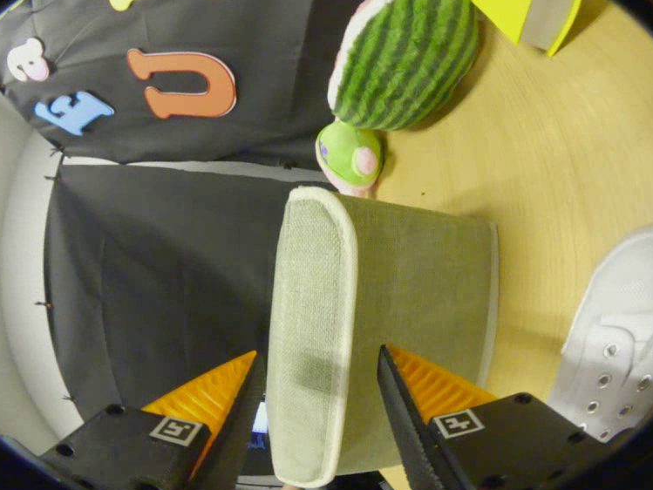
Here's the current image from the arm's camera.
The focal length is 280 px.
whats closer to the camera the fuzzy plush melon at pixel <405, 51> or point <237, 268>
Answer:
The fuzzy plush melon at pixel <405, 51>.
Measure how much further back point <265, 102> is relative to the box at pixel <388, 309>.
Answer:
0.47 m.
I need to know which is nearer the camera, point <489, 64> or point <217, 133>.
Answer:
Point <489, 64>.
